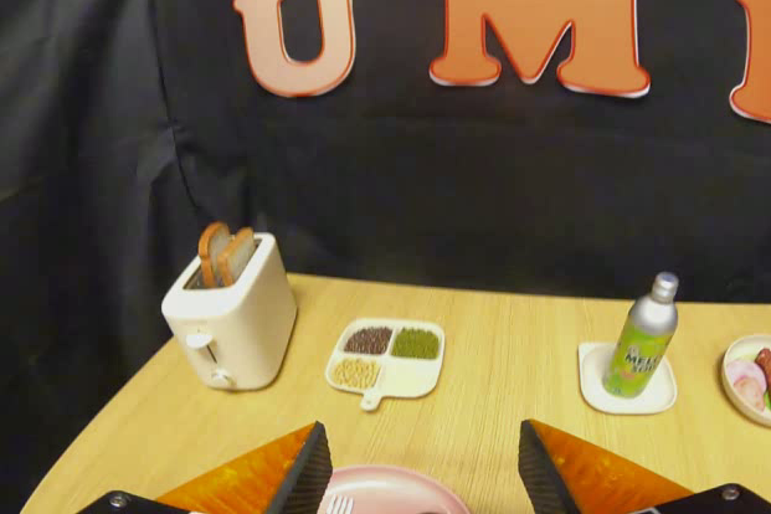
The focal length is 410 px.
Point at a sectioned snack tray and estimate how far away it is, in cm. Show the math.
Position in the image: (385, 358)
Edge pixels: (328, 362), (440, 367)
Size in the image = √((440 - 328)² + (367 - 362)²) = 112 px
Real size ≈ 15.9 cm
Distance = focal length · real size / size in the image = 410 · 15.9 / 112 = 58.2 cm
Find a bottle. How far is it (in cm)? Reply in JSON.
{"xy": [641, 339], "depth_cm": 39.8}
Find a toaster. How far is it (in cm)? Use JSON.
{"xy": [229, 320], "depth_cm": 44.2}
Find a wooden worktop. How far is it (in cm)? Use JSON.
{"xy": [503, 358], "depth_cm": 56.0}
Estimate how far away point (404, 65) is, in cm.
60.6
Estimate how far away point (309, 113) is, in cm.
71.9
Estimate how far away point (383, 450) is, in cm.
42.7
